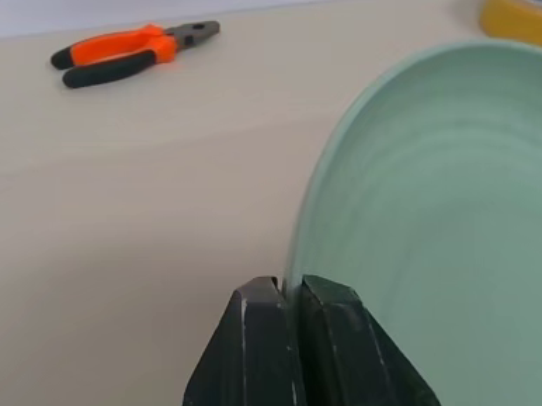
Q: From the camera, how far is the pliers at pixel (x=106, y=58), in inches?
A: Looks like 17.1 inches.
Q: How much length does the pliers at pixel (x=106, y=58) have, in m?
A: close to 0.130 meters
